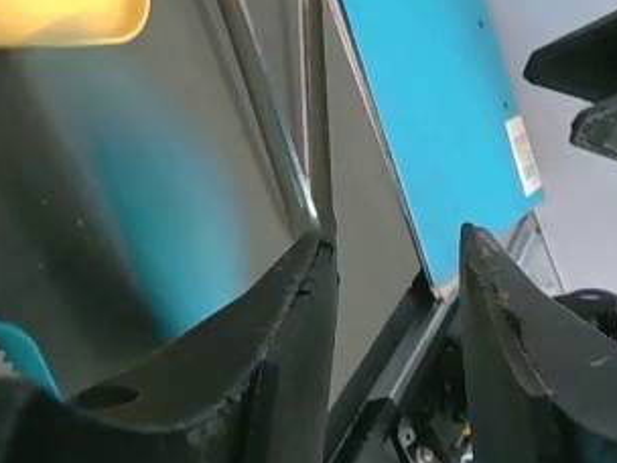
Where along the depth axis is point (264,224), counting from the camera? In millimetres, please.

around 503 mm

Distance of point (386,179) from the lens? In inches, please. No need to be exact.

around 25 in

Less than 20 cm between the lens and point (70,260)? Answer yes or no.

no

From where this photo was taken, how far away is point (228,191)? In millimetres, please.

around 480 mm

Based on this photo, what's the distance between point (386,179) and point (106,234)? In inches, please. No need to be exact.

around 11 in

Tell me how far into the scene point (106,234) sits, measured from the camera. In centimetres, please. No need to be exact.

around 40 cm

